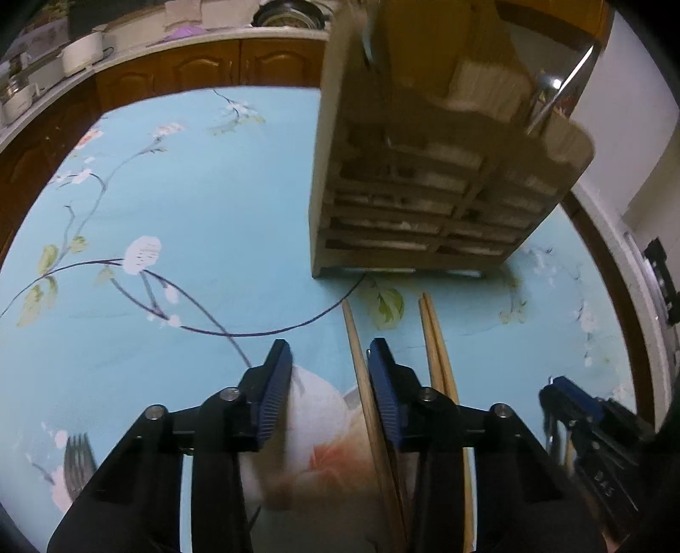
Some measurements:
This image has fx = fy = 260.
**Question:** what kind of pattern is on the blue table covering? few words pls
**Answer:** flowers on thin branches

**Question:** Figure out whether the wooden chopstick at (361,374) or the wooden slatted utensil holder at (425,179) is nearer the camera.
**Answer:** the wooden slatted utensil holder

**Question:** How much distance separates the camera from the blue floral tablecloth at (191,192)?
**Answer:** 17.9 centimeters

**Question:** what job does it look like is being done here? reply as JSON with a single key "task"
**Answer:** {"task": "tidying utensils from the table, likely into the wooden holder"}

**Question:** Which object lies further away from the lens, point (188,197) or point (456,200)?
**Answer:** point (188,197)

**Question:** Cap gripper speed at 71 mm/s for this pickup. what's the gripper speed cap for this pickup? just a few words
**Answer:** 71 mm/s

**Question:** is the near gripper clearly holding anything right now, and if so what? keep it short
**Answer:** nothing clearly held, jaws open

